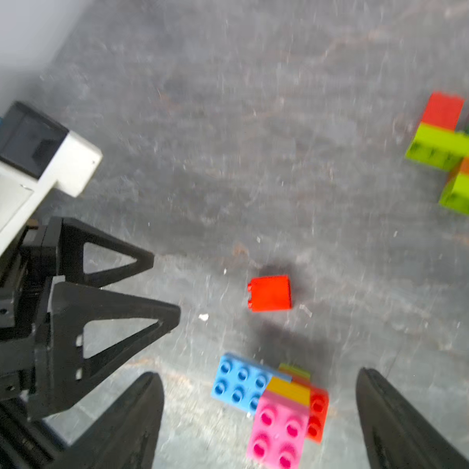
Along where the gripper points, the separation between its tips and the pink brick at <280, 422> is 31mm.
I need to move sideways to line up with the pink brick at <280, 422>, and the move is 12mm to the right.
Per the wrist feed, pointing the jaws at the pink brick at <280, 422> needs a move down.
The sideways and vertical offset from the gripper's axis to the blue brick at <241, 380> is 16mm to the left and 115mm down.
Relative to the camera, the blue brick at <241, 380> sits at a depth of 222mm.
